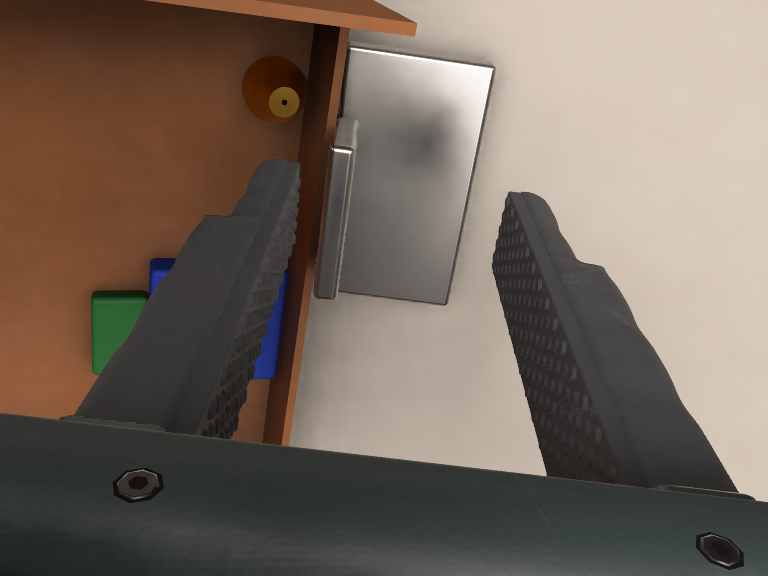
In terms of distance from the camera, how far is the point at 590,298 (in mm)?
146

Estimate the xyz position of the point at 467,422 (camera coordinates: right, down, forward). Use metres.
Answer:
(0.037, 0.060, 0.326)

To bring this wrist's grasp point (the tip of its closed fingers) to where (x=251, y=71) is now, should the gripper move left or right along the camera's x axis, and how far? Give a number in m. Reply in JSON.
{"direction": "left", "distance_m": 0.048}

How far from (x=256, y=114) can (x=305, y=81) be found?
20 mm

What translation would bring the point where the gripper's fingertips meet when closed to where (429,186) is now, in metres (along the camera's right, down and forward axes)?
(0.012, -0.017, 0.060)

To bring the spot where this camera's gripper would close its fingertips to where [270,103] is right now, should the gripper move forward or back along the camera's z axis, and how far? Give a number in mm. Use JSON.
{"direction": "forward", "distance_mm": 29}

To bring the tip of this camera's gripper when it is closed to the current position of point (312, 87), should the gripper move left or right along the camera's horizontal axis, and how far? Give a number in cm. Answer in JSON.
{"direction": "left", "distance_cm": 2.9}

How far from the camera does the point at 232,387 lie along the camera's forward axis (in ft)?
0.402

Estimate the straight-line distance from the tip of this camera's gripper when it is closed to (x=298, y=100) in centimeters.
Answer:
6.1

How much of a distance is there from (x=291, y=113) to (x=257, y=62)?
2.2 cm

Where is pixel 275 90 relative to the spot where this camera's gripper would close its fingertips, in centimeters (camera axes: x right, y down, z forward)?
(-3.9, -4.3, 2.8)

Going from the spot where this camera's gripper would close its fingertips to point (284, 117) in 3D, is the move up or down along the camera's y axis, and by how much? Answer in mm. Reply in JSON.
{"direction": "up", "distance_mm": 36}

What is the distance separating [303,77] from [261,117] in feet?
0.065

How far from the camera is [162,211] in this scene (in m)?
0.261

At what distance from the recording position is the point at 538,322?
0.495ft

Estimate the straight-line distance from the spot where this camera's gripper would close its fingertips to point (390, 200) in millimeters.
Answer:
64

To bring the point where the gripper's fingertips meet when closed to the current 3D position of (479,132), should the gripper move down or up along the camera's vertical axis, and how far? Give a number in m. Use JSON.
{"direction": "up", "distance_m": 0.035}

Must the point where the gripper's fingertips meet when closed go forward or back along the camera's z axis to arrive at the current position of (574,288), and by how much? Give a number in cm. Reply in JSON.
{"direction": "back", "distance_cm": 5.8}

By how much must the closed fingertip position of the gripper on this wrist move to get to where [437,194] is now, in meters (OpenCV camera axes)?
(0.015, -0.014, 0.062)

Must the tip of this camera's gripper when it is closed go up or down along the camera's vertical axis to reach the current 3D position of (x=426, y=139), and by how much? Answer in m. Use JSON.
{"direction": "up", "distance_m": 0.032}
